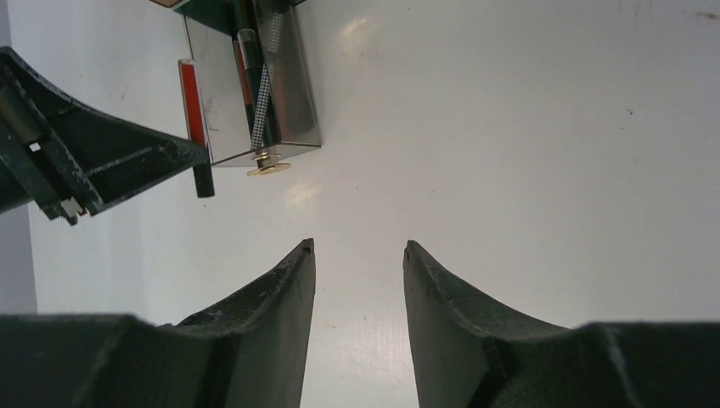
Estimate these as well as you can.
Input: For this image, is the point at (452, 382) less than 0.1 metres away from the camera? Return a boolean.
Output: True
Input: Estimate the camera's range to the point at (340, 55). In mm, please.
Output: 331
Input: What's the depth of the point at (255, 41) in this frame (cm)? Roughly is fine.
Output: 35
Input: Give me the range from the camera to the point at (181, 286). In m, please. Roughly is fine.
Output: 0.44
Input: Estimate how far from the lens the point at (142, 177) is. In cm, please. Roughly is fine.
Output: 24
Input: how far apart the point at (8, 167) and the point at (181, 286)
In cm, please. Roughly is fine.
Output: 28
